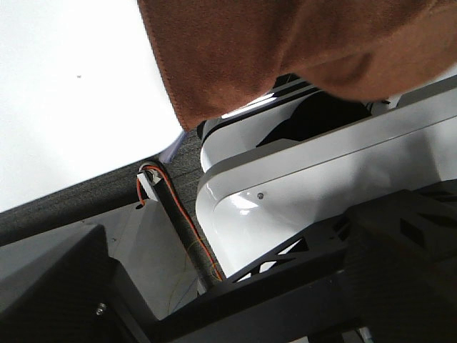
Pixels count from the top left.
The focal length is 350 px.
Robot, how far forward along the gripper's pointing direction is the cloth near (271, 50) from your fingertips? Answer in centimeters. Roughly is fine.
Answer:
14
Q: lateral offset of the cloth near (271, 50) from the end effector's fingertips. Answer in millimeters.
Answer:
right by 32
